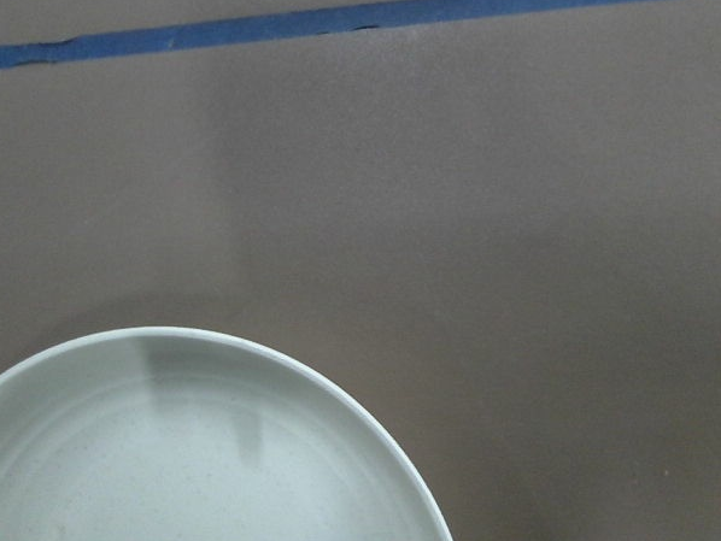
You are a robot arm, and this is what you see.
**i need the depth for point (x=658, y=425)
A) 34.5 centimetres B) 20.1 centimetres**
B

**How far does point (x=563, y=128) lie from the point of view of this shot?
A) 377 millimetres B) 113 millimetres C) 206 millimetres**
C

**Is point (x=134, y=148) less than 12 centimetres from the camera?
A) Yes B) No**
B

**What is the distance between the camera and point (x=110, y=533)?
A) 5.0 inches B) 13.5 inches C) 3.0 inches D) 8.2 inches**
D

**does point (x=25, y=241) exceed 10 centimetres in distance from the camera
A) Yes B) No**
A

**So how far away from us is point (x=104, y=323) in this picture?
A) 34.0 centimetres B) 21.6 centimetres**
B

